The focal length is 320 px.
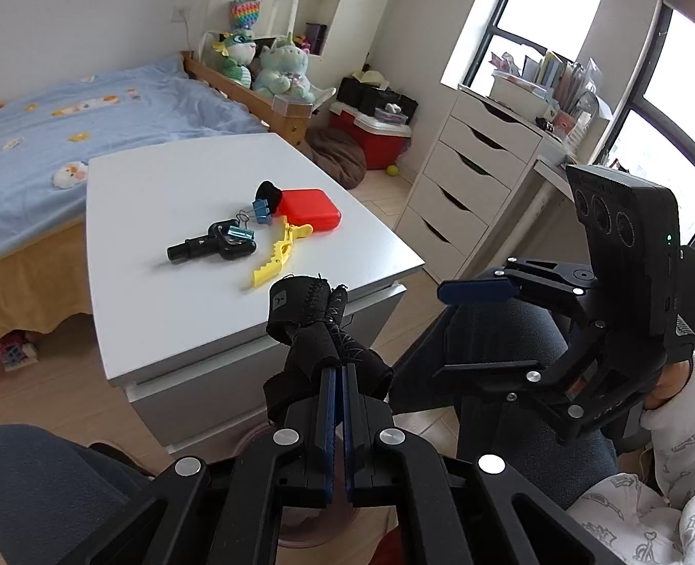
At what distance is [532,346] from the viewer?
0.935ft

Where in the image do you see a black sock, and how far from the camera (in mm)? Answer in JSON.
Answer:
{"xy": [315, 330], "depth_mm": 135}

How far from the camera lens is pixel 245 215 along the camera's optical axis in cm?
33.4

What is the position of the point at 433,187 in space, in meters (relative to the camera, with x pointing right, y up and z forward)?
(0.313, 0.350, 1.086)

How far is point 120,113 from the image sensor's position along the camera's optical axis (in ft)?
2.19

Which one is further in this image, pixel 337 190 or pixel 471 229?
pixel 471 229

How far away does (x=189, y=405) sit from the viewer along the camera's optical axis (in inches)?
10.51

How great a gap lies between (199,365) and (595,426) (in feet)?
0.92

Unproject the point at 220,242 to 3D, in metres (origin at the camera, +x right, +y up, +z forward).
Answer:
(-0.118, 0.038, 0.276)

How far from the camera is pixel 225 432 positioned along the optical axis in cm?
37.7

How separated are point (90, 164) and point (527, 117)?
1.15 meters

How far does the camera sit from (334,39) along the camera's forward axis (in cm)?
134.7

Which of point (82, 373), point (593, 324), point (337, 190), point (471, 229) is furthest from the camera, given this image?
point (471, 229)

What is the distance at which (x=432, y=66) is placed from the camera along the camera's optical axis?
4.730 ft

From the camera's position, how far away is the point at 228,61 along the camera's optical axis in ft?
3.17

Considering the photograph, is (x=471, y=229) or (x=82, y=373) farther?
(x=471, y=229)

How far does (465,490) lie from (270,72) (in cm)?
146.3

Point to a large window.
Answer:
[534,19]

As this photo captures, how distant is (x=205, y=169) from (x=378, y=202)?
1.21m
